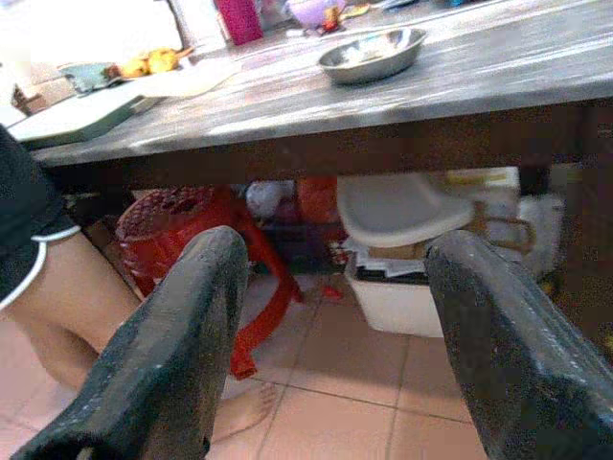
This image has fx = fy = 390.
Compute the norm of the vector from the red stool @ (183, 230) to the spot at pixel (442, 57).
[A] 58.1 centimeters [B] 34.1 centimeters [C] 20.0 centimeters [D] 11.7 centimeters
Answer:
A
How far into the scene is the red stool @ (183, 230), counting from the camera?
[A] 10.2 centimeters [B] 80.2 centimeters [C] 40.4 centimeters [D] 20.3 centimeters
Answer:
B
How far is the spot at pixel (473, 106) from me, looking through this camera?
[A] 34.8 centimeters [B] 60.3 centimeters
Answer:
A
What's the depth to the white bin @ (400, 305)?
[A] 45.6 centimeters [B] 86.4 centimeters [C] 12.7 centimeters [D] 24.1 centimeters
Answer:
B
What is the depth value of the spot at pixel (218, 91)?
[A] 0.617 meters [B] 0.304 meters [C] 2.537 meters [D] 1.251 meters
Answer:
A
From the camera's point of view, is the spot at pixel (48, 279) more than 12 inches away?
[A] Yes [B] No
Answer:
A
